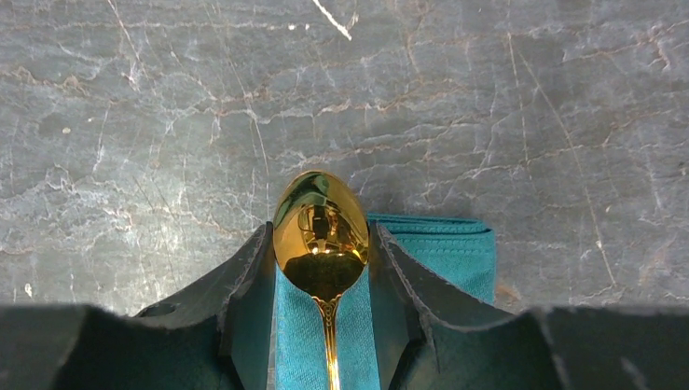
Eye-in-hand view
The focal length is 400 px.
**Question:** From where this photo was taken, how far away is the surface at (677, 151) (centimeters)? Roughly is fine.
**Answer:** 19 cm

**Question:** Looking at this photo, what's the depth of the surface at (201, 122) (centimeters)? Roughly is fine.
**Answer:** 18 cm

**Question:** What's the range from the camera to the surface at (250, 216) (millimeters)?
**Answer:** 182 mm

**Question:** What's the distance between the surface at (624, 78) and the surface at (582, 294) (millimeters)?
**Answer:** 103 mm

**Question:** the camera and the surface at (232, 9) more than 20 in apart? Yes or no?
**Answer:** No

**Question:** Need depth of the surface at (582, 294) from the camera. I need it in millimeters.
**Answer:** 189 mm

